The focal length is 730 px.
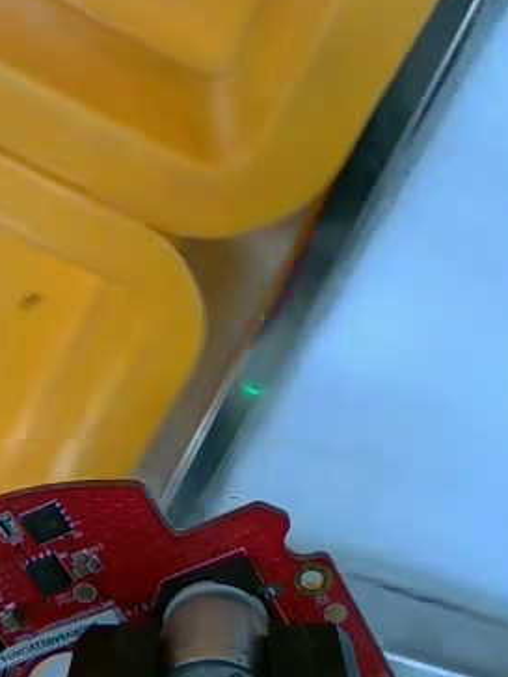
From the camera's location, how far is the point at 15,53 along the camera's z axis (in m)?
0.14

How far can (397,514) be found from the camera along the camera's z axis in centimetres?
26.5

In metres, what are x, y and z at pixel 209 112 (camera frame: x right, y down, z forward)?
(-0.011, -0.054, 0.171)

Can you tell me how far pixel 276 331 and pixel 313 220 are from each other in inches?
1.51

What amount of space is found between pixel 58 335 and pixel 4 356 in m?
0.02

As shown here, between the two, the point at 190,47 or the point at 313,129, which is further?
the point at 190,47

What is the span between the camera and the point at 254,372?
0.23 meters

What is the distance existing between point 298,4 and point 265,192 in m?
0.04

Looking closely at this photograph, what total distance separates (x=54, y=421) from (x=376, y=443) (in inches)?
4.18

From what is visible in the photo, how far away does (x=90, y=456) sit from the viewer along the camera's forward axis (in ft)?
0.56

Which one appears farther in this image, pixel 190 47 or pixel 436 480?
pixel 436 480

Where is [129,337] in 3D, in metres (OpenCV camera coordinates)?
(-0.027, 0.000, 0.156)

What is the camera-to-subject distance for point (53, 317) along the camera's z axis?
0.22 meters

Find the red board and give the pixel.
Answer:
(13, 581)

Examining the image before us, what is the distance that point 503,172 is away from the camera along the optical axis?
8.14 inches

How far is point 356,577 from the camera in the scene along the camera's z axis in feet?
0.91

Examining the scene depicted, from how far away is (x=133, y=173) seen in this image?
13.8cm
